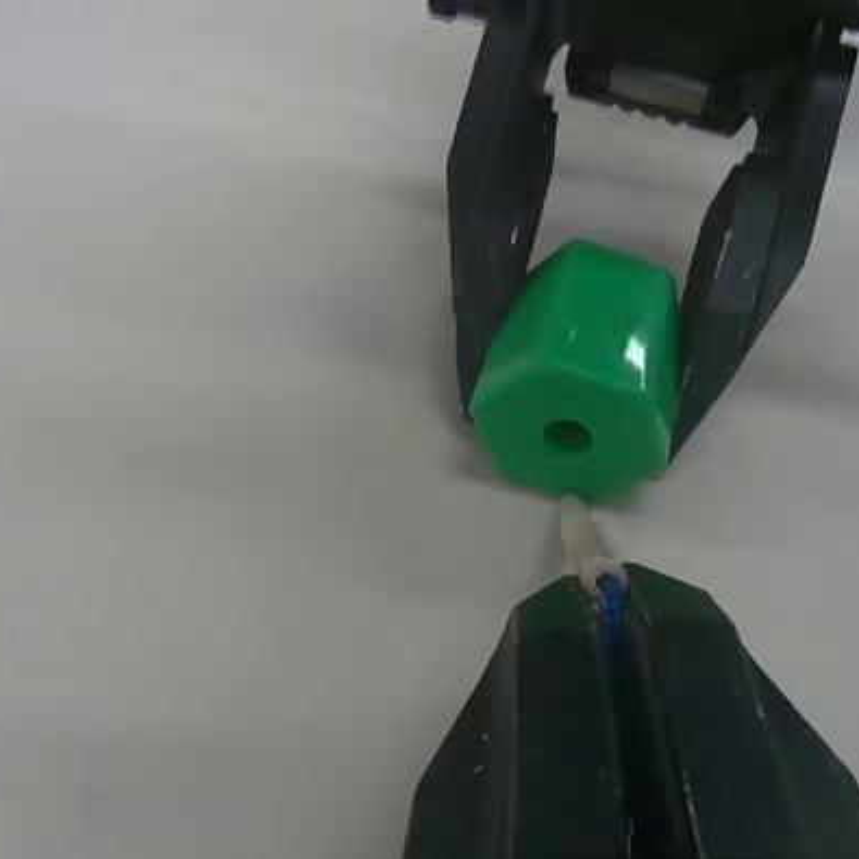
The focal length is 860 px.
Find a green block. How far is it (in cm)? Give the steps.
Pixel: (573, 407)
Edges: (549, 490), (627, 257)
Size in pixels = √((627 − 549)² + (490 − 257)²) = 246 px
Actual size ≈ 3.9 cm
Distance from the camera = focal length × actual size ÷ size in pixels = 860 × 3.9 ÷ 246 = 13.6 cm
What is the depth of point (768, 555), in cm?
14.1
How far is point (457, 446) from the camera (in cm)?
14.7
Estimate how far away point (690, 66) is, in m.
0.144
